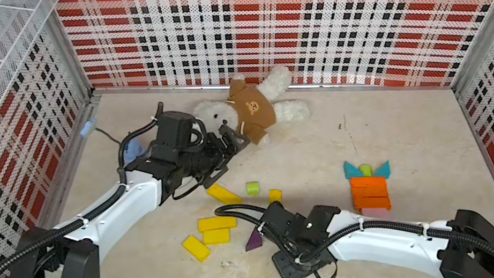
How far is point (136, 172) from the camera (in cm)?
62.9
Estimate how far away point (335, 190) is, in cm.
98.7
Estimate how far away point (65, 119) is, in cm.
116.6
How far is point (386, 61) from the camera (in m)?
1.22
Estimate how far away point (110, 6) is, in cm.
104.7
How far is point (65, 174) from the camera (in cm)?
107.0
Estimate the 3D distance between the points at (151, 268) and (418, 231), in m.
0.61
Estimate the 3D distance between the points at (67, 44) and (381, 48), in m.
0.92
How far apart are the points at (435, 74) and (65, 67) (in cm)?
112.9
